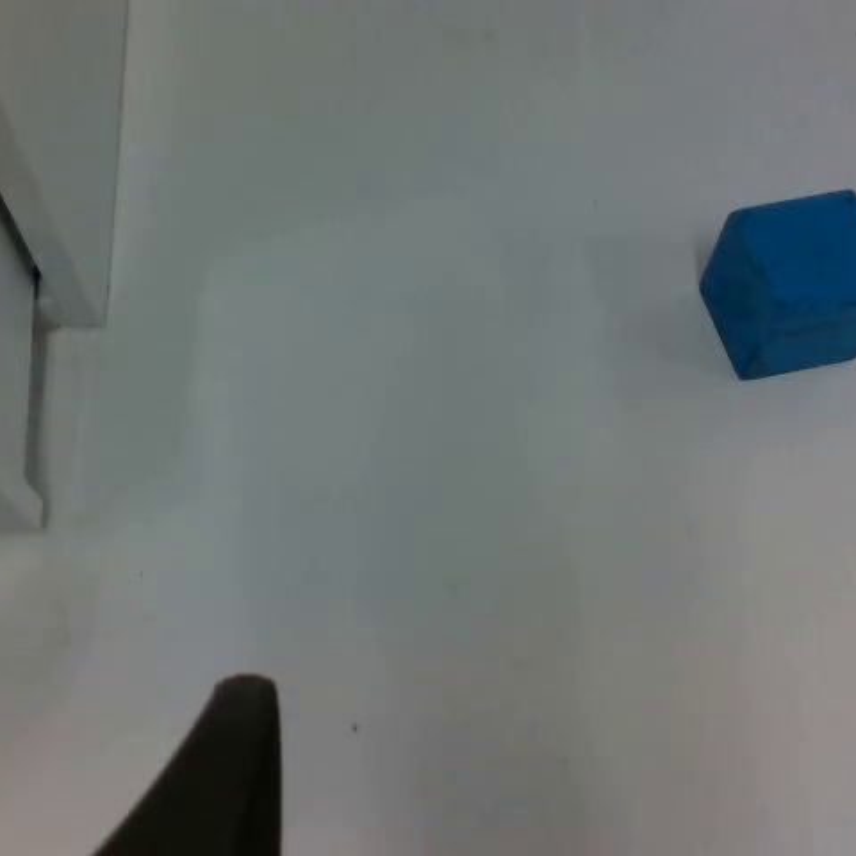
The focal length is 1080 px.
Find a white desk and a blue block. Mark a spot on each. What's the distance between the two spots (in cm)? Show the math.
White desk: pixel (471, 448), depth ≈ 43.7 cm
Blue block: pixel (801, 284), depth ≈ 40.1 cm
Offset in the image plane ≈ 13.0 cm
Depth offset = 43.7 − 40.1 = 3.6 cm
Distance = √(offset in the image plane² + depth offset²) = √(13.0² + 3.6²) = 13.5 cm
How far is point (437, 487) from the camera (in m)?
0.430
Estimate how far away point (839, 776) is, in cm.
37.6
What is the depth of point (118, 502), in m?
0.434
